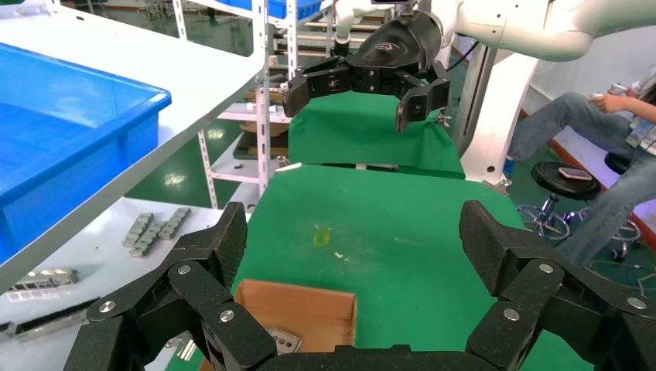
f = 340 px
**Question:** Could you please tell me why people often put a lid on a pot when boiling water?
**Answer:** A lid keeps heat in, so the water boils faster and less energy is used.

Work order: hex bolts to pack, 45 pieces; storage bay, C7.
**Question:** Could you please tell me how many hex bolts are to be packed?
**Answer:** 45 pieces

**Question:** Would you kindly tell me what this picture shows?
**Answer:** It shows a workshop seen from a robot's wrist, with black gripper fingers in front of a green work surface, an open brown box, a blue bin, metal parts on a white shelf, another robot arm and a seated person in the background.

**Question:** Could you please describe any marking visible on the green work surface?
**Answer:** There is a small yellowish mark on the green surface, with a few pale specks nearby.

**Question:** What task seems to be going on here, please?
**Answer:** A robot appears to be handling or sorting small metal parts at a workstation.

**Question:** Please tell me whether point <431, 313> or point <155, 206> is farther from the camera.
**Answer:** Point <155, 206> is further.

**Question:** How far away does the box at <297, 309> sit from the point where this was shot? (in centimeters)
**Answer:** Maybe 52.9cm.

